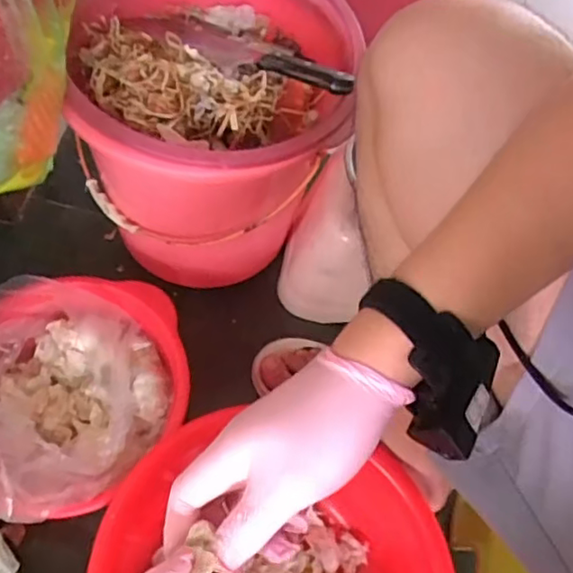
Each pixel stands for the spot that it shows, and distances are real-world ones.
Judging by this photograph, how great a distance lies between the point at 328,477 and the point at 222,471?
5.7 cm

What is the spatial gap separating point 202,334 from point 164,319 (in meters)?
0.137

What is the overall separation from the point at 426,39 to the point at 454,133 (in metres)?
0.068

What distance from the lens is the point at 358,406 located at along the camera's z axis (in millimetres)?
315

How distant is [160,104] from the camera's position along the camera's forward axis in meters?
0.588

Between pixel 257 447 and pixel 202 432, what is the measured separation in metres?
0.366

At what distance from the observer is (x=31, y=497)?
23.05 inches

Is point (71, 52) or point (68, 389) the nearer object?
point (71, 52)

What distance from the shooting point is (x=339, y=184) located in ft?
2.406

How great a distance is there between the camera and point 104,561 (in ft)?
1.961

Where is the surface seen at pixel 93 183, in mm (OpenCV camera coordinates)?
(-245, -130, 755)

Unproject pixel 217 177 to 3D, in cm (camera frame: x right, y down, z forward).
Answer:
(-6.6, -10.3, 57.7)

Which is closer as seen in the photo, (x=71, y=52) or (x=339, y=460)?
(x=339, y=460)

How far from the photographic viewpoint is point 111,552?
0.603 meters

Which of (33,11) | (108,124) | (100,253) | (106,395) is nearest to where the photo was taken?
(33,11)

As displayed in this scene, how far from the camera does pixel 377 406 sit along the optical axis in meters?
0.315

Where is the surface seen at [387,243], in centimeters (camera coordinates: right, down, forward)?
(8.3, -3.6, 51.7)

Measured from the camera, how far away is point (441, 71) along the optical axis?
40.9 centimetres

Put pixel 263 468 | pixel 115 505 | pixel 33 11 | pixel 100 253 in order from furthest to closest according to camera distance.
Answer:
pixel 100 253
pixel 115 505
pixel 33 11
pixel 263 468

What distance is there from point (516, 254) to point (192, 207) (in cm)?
42.7

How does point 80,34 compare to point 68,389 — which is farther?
point 68,389

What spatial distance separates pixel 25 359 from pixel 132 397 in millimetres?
167

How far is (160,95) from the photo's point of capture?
0.587 m
